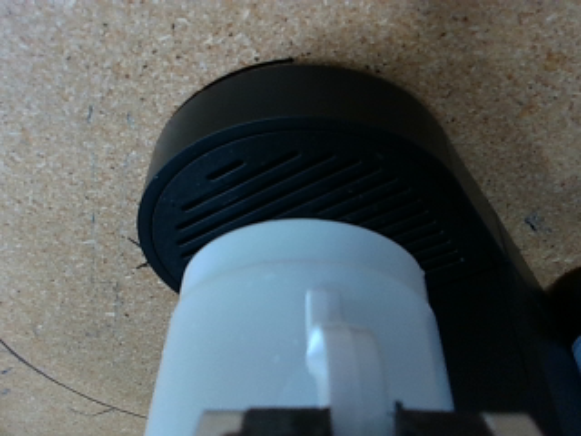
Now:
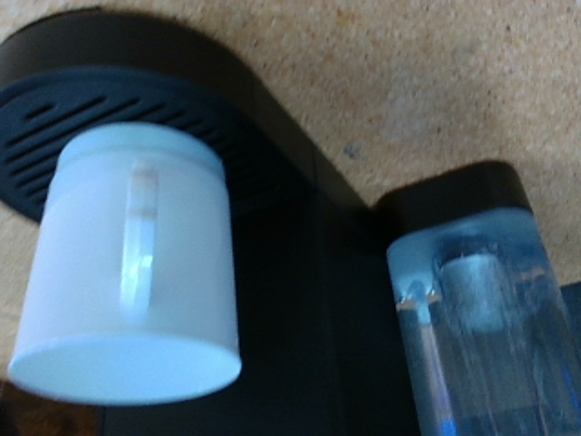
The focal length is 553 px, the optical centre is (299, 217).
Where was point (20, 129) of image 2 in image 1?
[201, 190]
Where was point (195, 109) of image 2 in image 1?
[391, 163]
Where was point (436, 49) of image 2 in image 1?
out of view
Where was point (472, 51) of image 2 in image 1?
out of view
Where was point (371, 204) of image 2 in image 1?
[546, 285]
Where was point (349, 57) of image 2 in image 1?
[552, 106]
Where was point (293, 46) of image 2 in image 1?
[490, 96]
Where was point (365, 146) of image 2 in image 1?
[551, 214]
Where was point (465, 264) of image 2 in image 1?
out of view
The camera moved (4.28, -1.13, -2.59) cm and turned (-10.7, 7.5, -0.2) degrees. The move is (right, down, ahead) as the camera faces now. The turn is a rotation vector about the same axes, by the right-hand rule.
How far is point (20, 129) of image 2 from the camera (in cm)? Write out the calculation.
Match in image 1: (201, 190)
Lens distortion: small
With the camera's turn undone = (201, 190) rotated by (10.7, -7.5, 0.2) degrees = (120, 81)
Shift in x = 120 − 20 = 100 px
Pixels from centre = 120 − 299 = -179 px
Depth = (focal length × move right − pixels from centre × move ahead) / shift = (553 × 4.28 − (-179) × (-2.59)) / 100 = (2366.84 − 463.61) / 100 = 1903.23 / 100 = 19.0 cm
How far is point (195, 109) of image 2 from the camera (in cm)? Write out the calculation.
Match in image 1: (391, 163)
Lens distortion: small
With the camera's turn undone = (391, 163) rotated by (10.7, -7.5, 0.2) degrees = (320, 57)
Shift in x = 320 − 195 = 125 px
Pixels from centre = 320 − 299 = 21 px
Depth = (focal length × move right − pixels from centre × move ahead) / shift = (553 × 4.28 − 21 × (-2.59)) / 125 = (2366.84 − (-54.39)) / 125 = 2421.23 / 125 = 19.4 cm
